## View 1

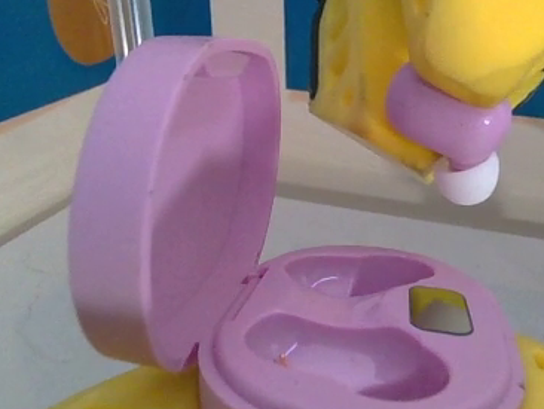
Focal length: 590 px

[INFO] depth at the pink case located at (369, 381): 74 mm
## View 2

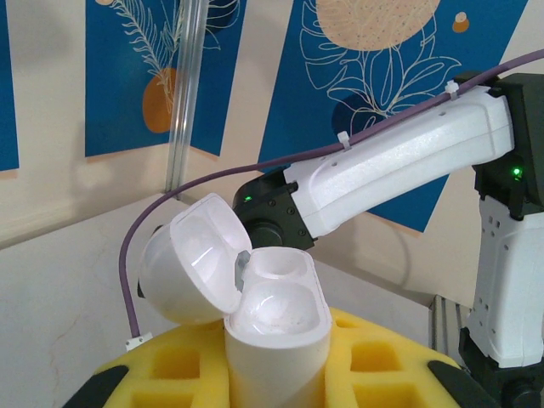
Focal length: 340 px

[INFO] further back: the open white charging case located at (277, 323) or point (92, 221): point (92, 221)
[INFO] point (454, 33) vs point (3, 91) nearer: point (3, 91)
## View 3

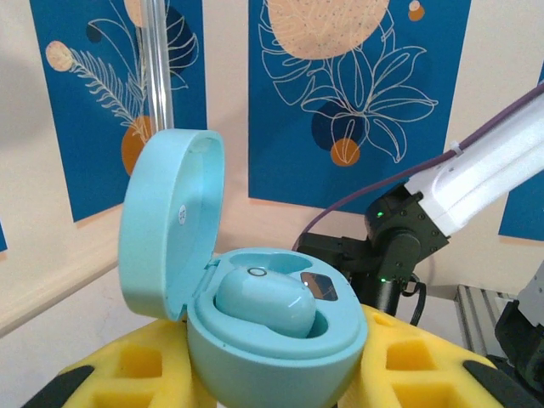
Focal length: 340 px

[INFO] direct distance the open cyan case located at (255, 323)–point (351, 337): 19 mm
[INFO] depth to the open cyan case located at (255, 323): 64 mm
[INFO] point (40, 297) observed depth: 620 mm
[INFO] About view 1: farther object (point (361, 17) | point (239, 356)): point (361, 17)
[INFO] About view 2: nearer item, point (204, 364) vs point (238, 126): point (204, 364)
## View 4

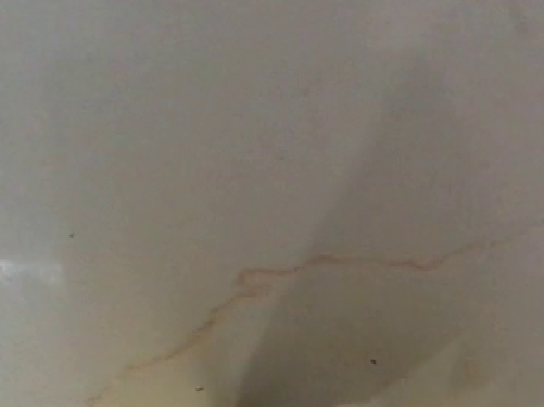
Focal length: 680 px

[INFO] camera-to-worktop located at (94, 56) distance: 70 mm
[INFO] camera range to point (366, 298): 84 mm
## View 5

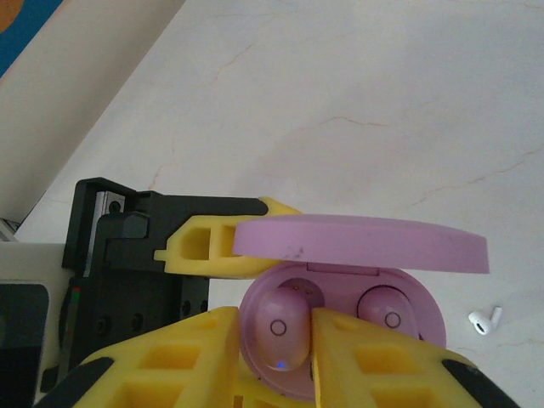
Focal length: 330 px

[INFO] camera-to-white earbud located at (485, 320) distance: 314 mm
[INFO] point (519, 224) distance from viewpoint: 339 mm
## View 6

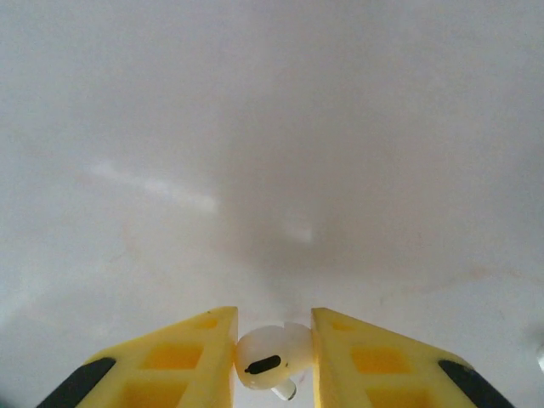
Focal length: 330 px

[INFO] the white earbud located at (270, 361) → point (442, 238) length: 57 mm
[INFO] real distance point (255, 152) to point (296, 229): 26 mm
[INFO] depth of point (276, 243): 100 mm
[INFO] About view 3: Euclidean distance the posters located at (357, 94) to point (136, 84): 503 mm
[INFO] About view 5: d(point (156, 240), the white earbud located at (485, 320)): 333 mm
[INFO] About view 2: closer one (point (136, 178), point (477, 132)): point (477, 132)
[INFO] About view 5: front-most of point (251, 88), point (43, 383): point (43, 383)
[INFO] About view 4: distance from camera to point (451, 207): 79 mm
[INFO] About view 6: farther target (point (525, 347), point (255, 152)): point (525, 347)
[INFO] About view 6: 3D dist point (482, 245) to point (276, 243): 58 mm
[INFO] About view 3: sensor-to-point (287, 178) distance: 782 mm
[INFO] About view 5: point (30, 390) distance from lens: 101 mm
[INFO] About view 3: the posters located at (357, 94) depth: 672 mm
